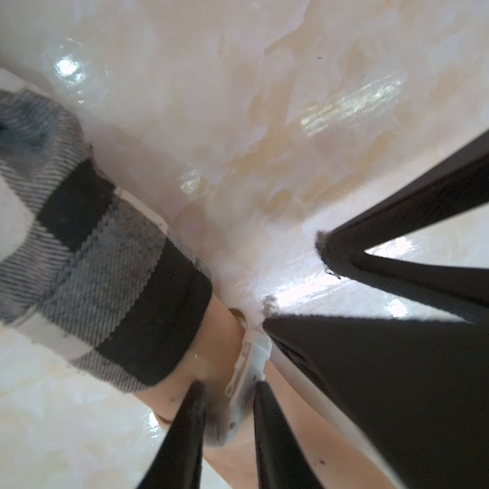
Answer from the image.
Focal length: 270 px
To touch the watch at pixel (245, 368), the robot must shift its gripper 0.2 inches to the right, 0.1 inches up and 0.4 inches forward.
